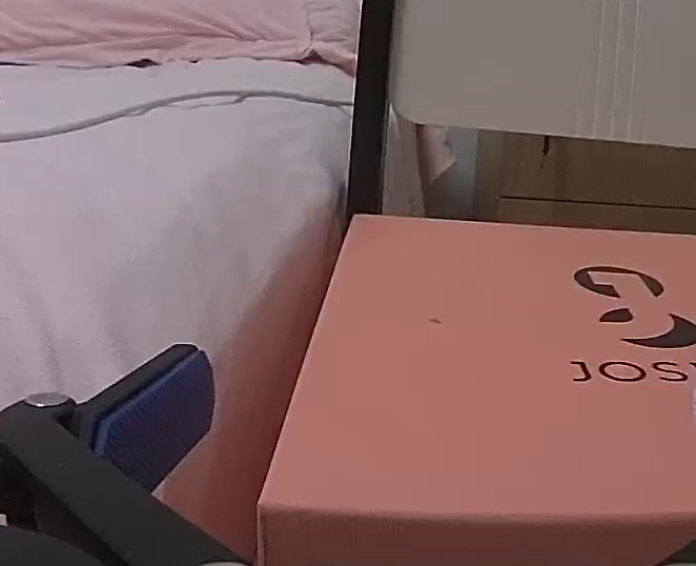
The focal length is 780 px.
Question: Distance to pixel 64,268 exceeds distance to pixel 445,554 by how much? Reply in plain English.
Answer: Estimated 6.7 centimeters.

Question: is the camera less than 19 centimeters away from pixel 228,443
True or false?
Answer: false

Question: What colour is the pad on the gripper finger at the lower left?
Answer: Dark blue

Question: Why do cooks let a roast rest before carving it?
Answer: Resting lets the juices settle back through the meat, so fewer run out when it is carved.

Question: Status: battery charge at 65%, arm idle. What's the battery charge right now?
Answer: The battery charge is at 65%.

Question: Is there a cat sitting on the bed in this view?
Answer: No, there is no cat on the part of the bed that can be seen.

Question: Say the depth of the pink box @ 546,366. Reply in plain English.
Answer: Looks like 30.5 centimeters.

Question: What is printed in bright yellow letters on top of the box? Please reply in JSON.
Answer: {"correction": "The letters on the box are dark, not bright yellow.", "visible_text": "JOS, with the rest cut off"}

